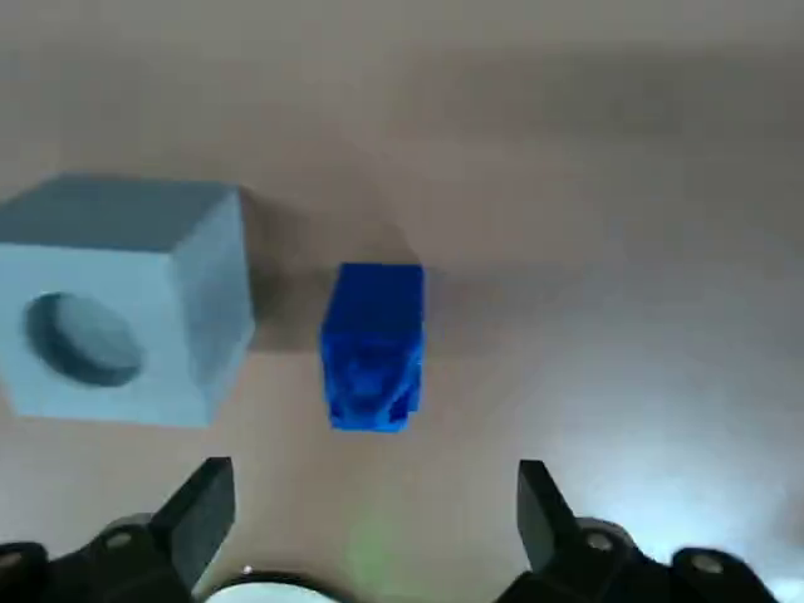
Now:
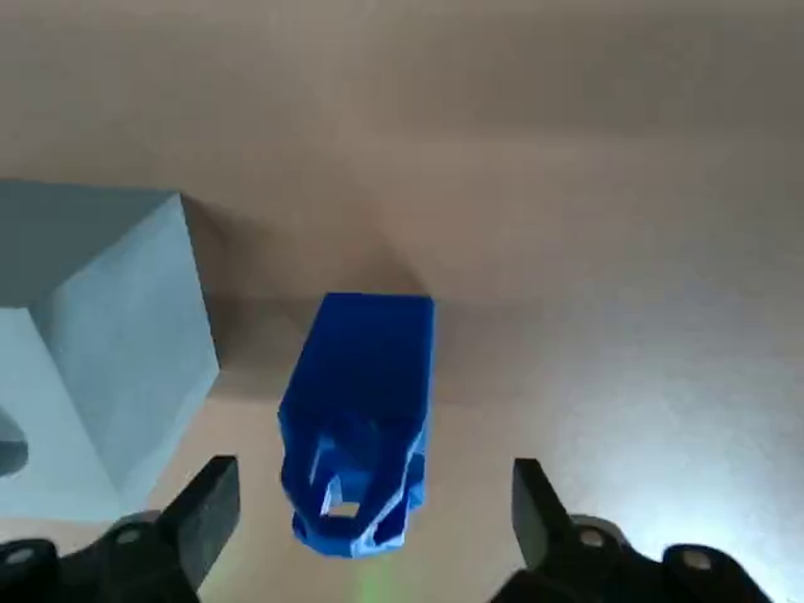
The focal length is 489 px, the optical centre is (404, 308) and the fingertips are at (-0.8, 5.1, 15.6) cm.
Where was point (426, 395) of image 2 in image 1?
[420, 331]
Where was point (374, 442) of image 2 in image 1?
[383, 360]
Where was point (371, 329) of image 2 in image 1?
[381, 286]
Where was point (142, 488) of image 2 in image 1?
[213, 403]
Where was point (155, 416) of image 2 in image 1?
[220, 351]
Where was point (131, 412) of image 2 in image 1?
[209, 343]
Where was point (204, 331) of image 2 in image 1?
[245, 297]
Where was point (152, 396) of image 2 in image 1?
[219, 336]
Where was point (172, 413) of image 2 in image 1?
[230, 353]
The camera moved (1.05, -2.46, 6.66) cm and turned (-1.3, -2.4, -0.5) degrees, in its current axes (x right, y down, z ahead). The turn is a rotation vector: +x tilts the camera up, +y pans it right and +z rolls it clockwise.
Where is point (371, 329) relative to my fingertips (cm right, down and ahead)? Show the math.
Same point in image 1: (381, 286)
Lens distortion: small
Corrected for the turn = (381, 286) rotated by (1.3, 2.4, 0.5) degrees = (402, 275)
Parallax in y = 275 - 329 = -54 px
Pixels from centre = 275 - 308 = -33 px
Depth = (focal length · move down - pixels from centre · move ahead) / parallax = (489 · (-2.46) - (-33) · 6.66) / (-54) = (-1202.94 - (-219.78)) / (-54) = -983.16 / (-54) = 18.2 cm
Right of the camera = (x - centre x) · depth / focal length = (371 - 404) · 18.2 / 489 = -1.2 cm
Down from the camera = (y - centre y) · depth / focal length = (329 - 308) · 18.2 / 489 = 0.8 cm
From the fingertips = (right, down, depth) - fingertips = (-1.2, 0.8, 18.2) - (-0.8, 5.1, 15.6) = (-0.4, -4.3, 2.6) cm
Is that point where the fingertips would close? no
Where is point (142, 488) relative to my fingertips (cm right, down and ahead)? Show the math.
Same point in image 1: (213, 403)
Lens distortion: small
Corrected for the turn = (213, 403) rotated by (1.3, 2.4, 0.5) degrees = (236, 389)
Parallax in y = 389 - 488 = -99 px
Pixels from centre = 389 - 308 = 81 px
Depth = (focal length · move down - pixels from centre · move ahead) / parallax = (489 · (-2.46) - 81 · 6.66) / (-99) = (-1202.94 - 539.46) / (-99) = -1742.4 / (-99) = 17.6 cm
Right of the camera = (x - centre x) · depth / focal length = (142 - 404) · 17.6 / 489 = -9.4 cm
Down from the camera = (y - centre y) · depth / focal length = (488 - 308) · 17.6 / 489 = 6.5 cm
From the fingertips = (right, down, depth) - fingertips = (-9.4, 6.5, 17.6) - (-0.8, 5.1, 15.6) = (-8.6, 1.4, 2.0) cm
Is that point where the fingertips would close? no
